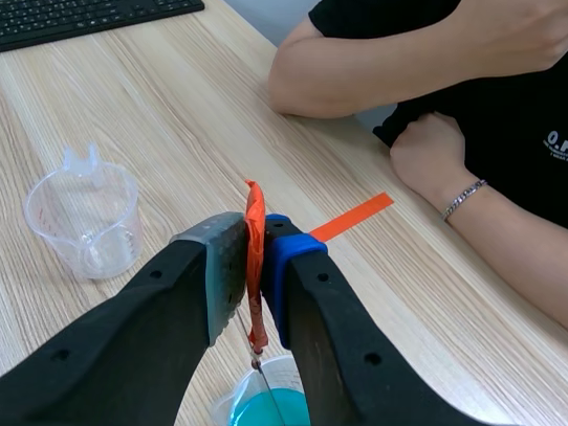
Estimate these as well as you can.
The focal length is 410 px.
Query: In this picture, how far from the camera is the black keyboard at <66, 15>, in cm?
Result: 66.5
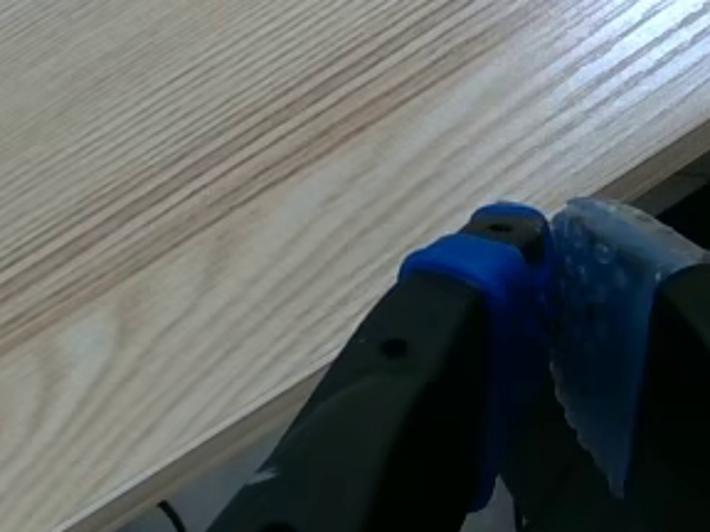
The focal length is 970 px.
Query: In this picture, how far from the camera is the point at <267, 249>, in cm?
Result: 19.4
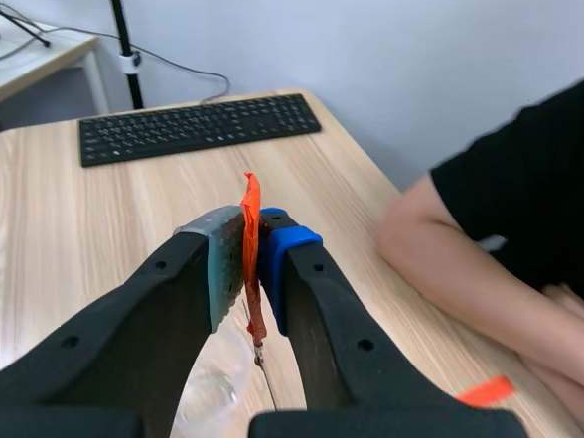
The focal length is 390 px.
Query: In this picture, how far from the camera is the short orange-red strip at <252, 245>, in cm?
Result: 11.9
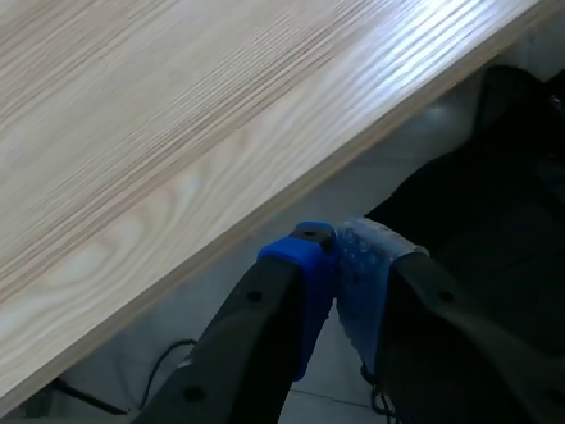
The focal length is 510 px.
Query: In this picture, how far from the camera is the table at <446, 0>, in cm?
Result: 21.4
